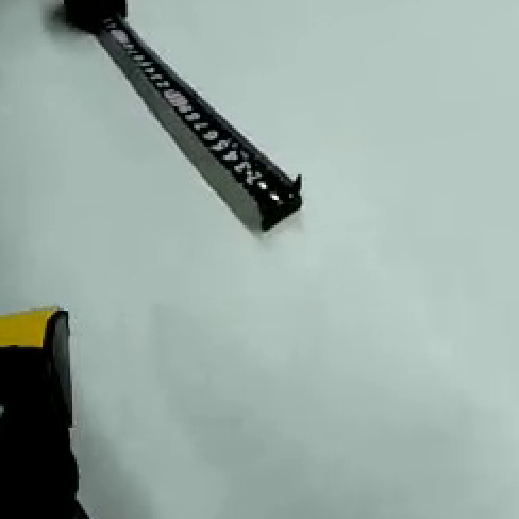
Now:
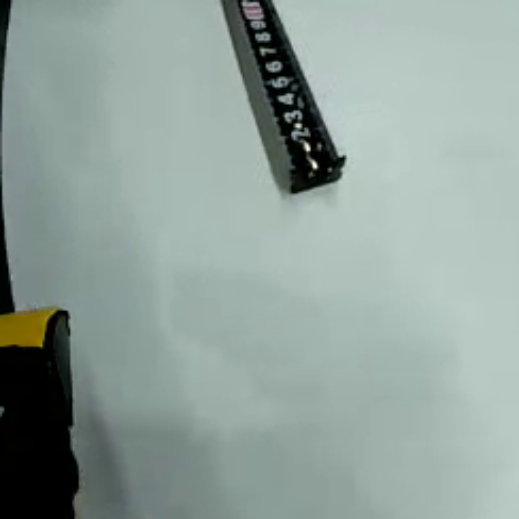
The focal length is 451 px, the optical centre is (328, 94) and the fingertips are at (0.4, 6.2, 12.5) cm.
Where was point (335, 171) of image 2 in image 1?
[294, 196]
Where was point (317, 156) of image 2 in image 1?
[275, 190]
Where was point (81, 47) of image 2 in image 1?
[22, 156]
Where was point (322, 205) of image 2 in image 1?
[293, 234]
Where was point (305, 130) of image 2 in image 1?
[257, 174]
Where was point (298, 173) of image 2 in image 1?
[265, 210]
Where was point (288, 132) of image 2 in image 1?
[243, 180]
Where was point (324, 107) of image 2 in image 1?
[264, 156]
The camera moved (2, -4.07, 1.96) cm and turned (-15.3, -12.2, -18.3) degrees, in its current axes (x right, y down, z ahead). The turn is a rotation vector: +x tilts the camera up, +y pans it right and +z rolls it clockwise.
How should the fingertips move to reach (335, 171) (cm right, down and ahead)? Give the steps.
Match in image 1: (294, 196)
Lens distortion: small
Corrected for the turn = (294, 196) rotated by (15.3, 12.2, 18.3) degrees = (378, 75)
Parallax in y = 75 - 171 = -96 px
Pixels from centre = 75 - 94 = -19 px
Depth = (focal length * move down - pixels from centre * move ahead) / parallax = (451 * (-4.07) - (-19) * 1.96) / (-96) = (-1835.57 - (-37.24)) / (-96) = -1798.33 / (-96) = 18.7 cm
Right of the camera = (x - centre x) * depth / focal length = (335 - 328) * 18.7 / 451 = 0.3 cm
Down from the camera = (y - centre y) * depth / focal length = (171 - 94) * 18.7 / 451 = 3.2 cm
Offset = (right, down, depth) - fingertips = (0.3, 3.2, 18.7) - (0.4, 6.2, 12.5) = (-0.1, -3.0, 6.2) cm
If I closed now, would that point be between the fingertips? no
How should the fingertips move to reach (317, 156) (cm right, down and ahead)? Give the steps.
Match in image 1: (275, 190)
Lens distortion: small
Corrected for the turn = (275, 190) rotated by (15.3, 12.2, 18.3) degrees = (363, 64)
Parallax in y = 64 - 156 = -92 px
Pixels from centre = 64 - 94 = -30 px
Depth = (focal length * move down - pixels from centre * move ahead) / parallax = (451 * (-4.07) - (-30) * 1.96) / (-92) = (-1835.57 - (-58.8)) / (-92) = -1776.77 / (-92) = 19.3 cm
Right of the camera = (x - centre x) * depth / focal length = (317 - 328) * 19.3 / 451 = -0.5 cm
Down from the camera = (y - centre y) * depth / focal length = (156 - 94) * 19.3 / 451 = 2.7 cm
Offset = (right, down, depth) - fingertips = (-0.5, 2.7, 19.3) - (0.4, 6.2, 12.5) = (-0.9, -3.5, 6.8) cm
If I closed now, would that point be between the fingertips? no
